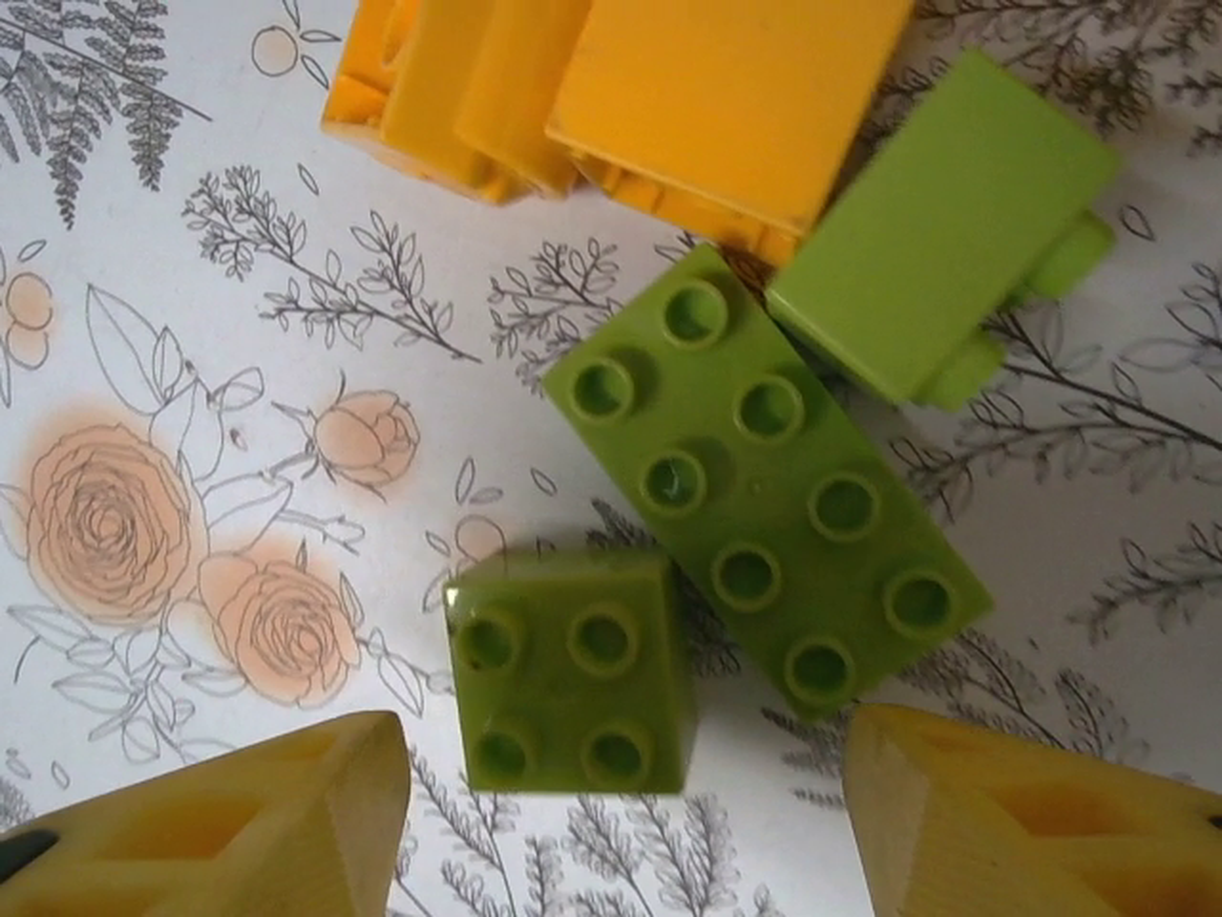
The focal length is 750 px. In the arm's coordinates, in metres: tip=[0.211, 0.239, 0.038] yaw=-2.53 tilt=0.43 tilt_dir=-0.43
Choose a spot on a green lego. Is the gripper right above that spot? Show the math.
Green lego: at (965, 218)
Spot straight below the gripper: (636, 721)
Error right in the image ≈ 0.036 m
Error up in the image ≈ 0.060 m
Image right, in the arm's axes = (cos(yaw), sin(yaw)) = (cos(-2.53), sin(-2.53)) = (-0.819, -0.574)
Image up, in the arm's axes = (-sin(yaw), cos(yaw)) = (0.574, -0.819)
Move = error right × image right + error up × image up = 0.036 × (-0.819, -0.574) + 0.060 × (0.574, -0.819) = (0.005, -0.070) m
New position = tip + move = (0.211, 0.239) + (0.005, -0.070) = (0.216, 0.169) m
Length of the move = √(0.005² + (-0.070)²) = 0.070 m
Lined up (within 0.02 m)? 0.070 ≥ 0.02, so no
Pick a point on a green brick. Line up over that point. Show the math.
Green brick: at (566, 639)
Spot straight below the gripper: (636, 721)
Error right in the image ≈ -0.010 m
Error up in the image ≈ 0.010 m
Image right, in the arm's axes = (cos(yaw), sin(yaw)) = (cos(-2.53), sin(-2.53)) = (-0.819, -0.574)
Image up, in the arm's axes = (-sin(yaw), cos(yaw)) = (0.574, -0.819)
Move = error right × image right + error up × image up = -0.010 × (-0.819, -0.574) + 0.010 × (0.574, -0.819) = (0.014, -0.002) m
New position = tip + move = (0.211, 0.239) + (0.014, -0.002) = (0.225, 0.237) m
Length of the move = √(0.014² + (-0.002)²) = 0.014 m
Lined up already (within 0.02 m)? 0.014 < 0.02, so yes
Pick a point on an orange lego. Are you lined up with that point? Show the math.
Orange lego: at (715, 113)
Spot straight below the gripper: (636, 721)
Error right in the image ≈ 0.012 m
Error up in the image ≈ 0.072 m
Image right, in the arm's axes = (cos(yaw), sin(yaw)) = (cos(-2.53), sin(-2.53)) = (-0.819, -0.574)
Image up, in the arm's axes = (-sin(yaw), cos(yaw)) = (0.574, -0.819)
Move = error right × image right + error up × image up = 0.012 × (-0.819, -0.574) + 0.072 × (0.574, -0.819) = (0.032, -0.066) m
New position = tip + move = (0.211, 0.239) + (0.032, -0.066) = (0.243, 0.173) m
Length of the move = √(0.032² + (-0.066)²) = 0.073 m
Lined up (within 0.02 m)? 0.073 ≥ 0.02, so no
